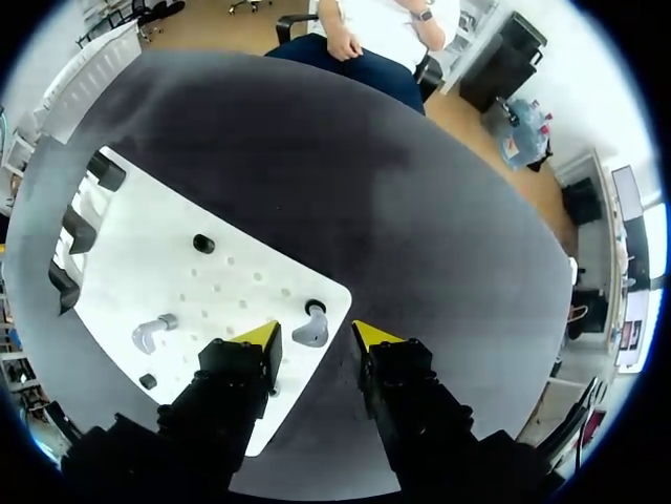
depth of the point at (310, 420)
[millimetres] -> ~124 millimetres
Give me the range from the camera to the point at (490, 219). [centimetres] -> ~16.9 centimetres
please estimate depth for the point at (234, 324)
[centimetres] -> ~12.6 centimetres
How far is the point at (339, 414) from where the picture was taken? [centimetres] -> ~12.7 centimetres
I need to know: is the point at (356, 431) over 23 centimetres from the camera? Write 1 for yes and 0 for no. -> 0
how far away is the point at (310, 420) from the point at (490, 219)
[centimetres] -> ~23.1 centimetres
